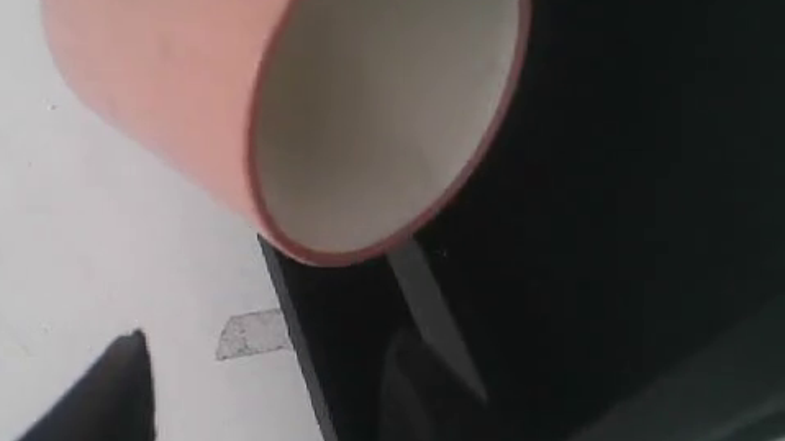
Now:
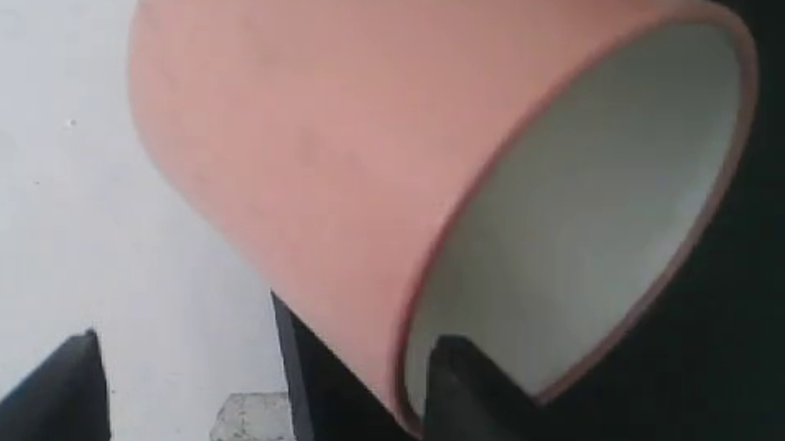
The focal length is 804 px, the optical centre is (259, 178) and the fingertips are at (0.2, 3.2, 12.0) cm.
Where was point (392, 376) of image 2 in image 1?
[256, 205]
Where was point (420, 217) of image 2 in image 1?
[241, 76]
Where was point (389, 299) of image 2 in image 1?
[235, 141]
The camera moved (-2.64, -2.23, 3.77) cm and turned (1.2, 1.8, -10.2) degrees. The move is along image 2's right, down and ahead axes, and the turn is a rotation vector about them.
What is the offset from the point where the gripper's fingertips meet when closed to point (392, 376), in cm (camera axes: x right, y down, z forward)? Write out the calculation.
In image 1: (256, 205)
Lens distortion: small
Corrected for the turn = (256, 205) rotated by (-1.2, -1.8, 10.2) degrees = (225, 219)
Shift in x = 225 - 392 = -167 px
Pixels from centre = 225 - 259 = -34 px
Depth = (focal length * move right - pixels from centre * move ahead) / shift = (804 * (-2.64) - (-34) * 3.77) / (-167) = (-2122.56 - (-128.18)) / (-167) = -1994.38 / (-167) = 11.9 cm
Right of the camera = (x - centre x) * depth / focal length = (392 - 259) * 11.9 / 804 = 2.0 cm
Down from the camera = (y - centre y) * depth / focal length = (376 - 178) * 11.9 / 804 = 2.9 cm
Offset = (right, down, depth) - fingertips = (2.0, 2.9, 11.9) - (0.2, 3.2, 12.0) = (1.8, -0.3, -0.1) cm
Is that point where the fingertips would close? yes
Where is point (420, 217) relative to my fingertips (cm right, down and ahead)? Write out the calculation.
In image 1: (241, 76)
Lens distortion: small
Corrected for the turn = (241, 76) rotated by (-1.2, -1.8, 10.2) degrees = (233, 89)
Shift in x = 233 - 420 = -187 px
Pixels from centre = 233 - 259 = -26 px
Depth = (focal length * move right - pixels from centre * move ahead) / shift = (804 * (-2.64) - (-26) * 3.77) / (-187) = (-2122.56 - (-98.02)) / (-187) = -2024.54 / (-187) = 10.8 cm
Right of the camera = (x - centre x) * depth / focal length = (420 - 259) * 10.8 / 804 = 2.2 cm
Down from the camera = (y - centre y) * depth / focal length = (217 - 178) * 10.8 / 804 = 0.5 cm
Offset = (right, down, depth) - fingertips = (2.2, 0.5, 10.8) - (0.2, 3.2, 12.0) = (2.0, -2.7, -1.2) cm
Is that point where the fingertips would close? no
